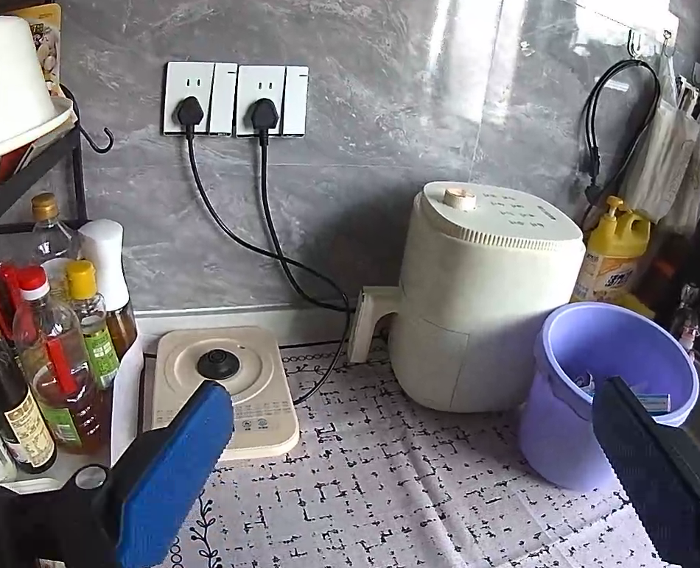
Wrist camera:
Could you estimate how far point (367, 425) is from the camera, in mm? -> Close to 548 millimeters.
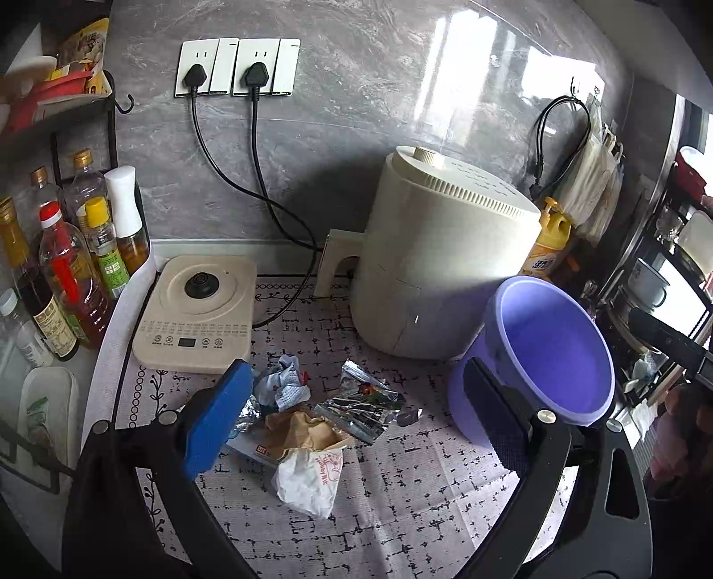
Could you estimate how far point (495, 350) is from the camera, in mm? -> Close to 220 millimeters.
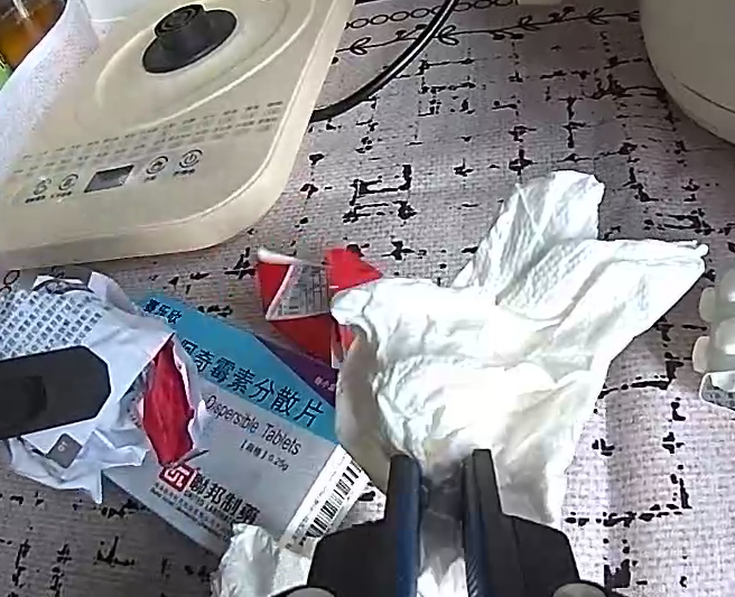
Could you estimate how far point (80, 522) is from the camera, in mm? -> Close to 219 millimeters.
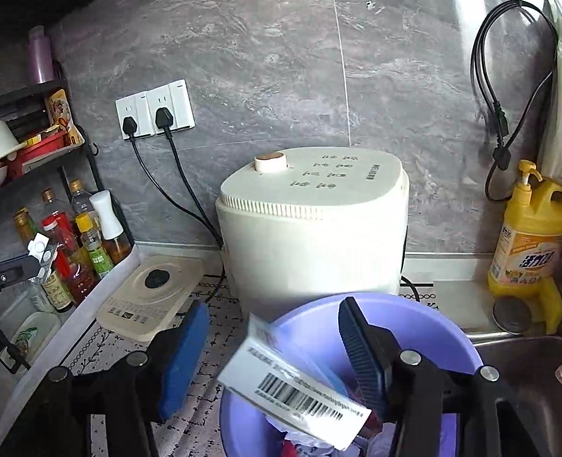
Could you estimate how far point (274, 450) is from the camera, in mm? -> Close to 199 millimeters.
